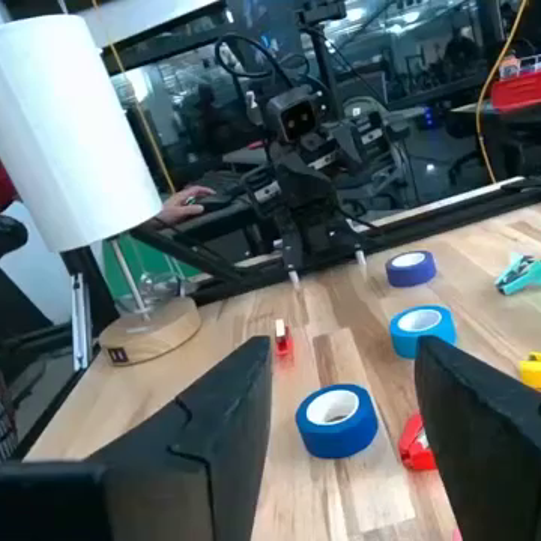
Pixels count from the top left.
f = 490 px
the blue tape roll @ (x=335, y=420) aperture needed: 57 mm
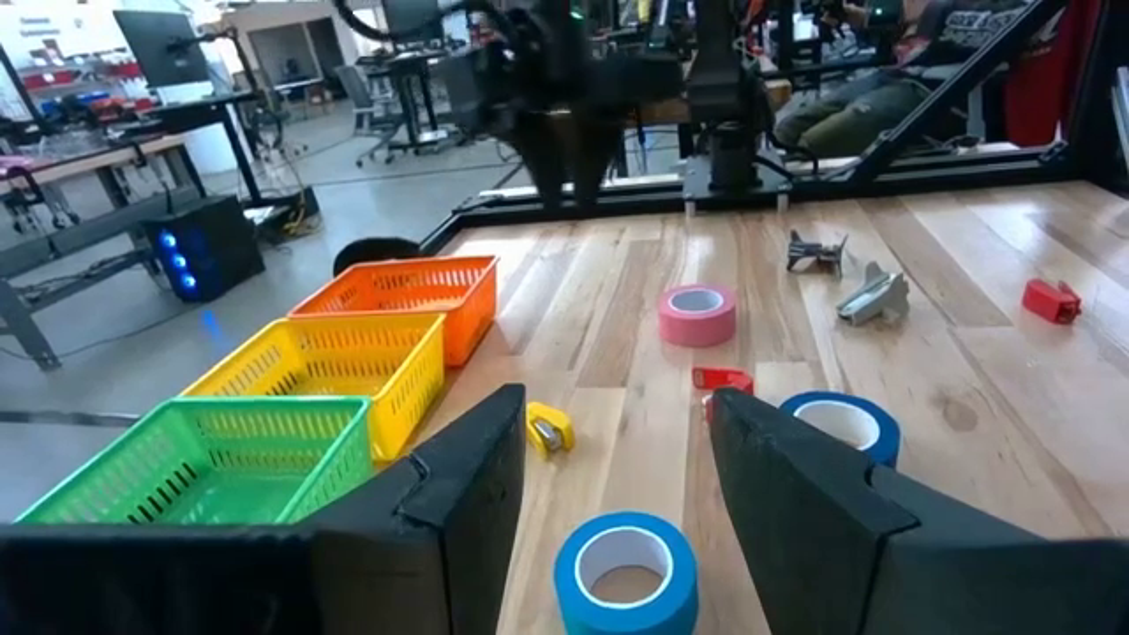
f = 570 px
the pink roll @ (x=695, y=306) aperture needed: 56 mm
